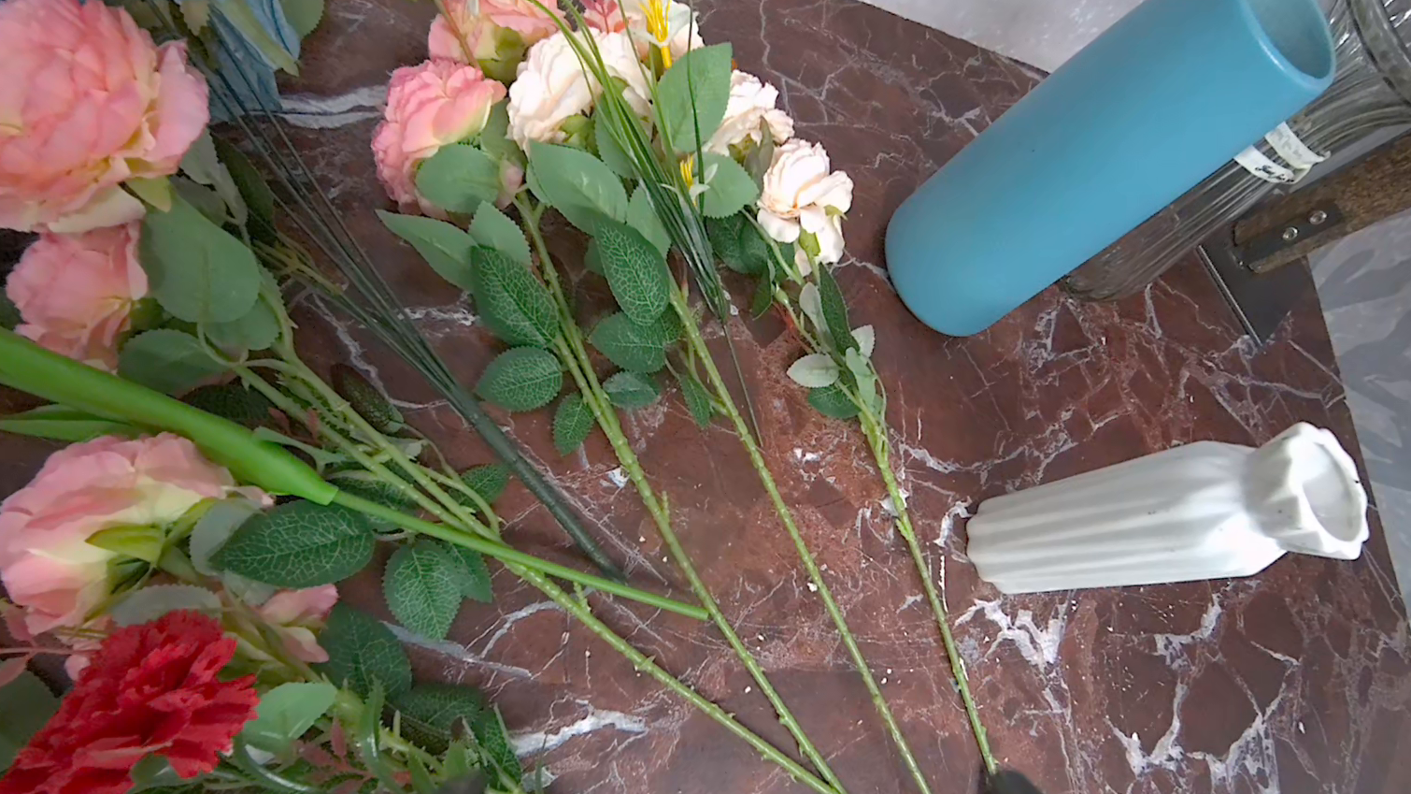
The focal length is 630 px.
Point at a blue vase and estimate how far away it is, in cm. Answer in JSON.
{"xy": [1214, 62], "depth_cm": 25.5}
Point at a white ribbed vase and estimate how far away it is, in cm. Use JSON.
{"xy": [1201, 510], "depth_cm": 27.6}
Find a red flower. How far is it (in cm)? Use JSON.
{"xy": [149, 700], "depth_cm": 17.0}
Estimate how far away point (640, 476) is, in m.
0.323
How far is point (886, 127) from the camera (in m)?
0.468
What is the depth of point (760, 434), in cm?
36.9
